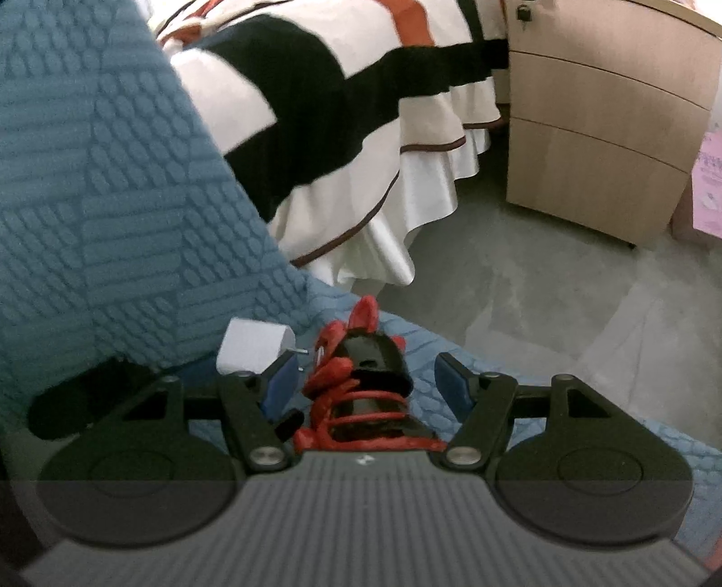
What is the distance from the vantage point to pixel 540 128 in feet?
1.843

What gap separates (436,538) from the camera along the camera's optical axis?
0.037 metres

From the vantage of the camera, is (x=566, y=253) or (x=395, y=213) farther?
(x=566, y=253)

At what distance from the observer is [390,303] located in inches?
28.41

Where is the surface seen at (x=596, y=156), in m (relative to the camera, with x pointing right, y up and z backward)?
(0.458, 0.249, -0.527)

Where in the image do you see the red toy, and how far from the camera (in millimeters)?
[361,398], 125 millimeters

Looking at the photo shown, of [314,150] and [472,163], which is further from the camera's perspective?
[472,163]

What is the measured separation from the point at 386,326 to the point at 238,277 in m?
0.107

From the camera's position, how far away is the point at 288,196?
27.9 centimetres

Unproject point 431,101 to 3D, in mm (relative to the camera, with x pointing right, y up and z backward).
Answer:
(83, 239, -399)

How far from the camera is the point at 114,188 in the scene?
135 mm

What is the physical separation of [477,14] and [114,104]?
25.08 inches

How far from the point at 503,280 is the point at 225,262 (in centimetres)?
61.7

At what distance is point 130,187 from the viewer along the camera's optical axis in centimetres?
14.2

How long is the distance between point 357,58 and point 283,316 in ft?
0.888

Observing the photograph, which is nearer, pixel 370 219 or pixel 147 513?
pixel 147 513

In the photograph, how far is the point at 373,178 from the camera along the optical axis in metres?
0.357

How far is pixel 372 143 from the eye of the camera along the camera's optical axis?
0.340 m
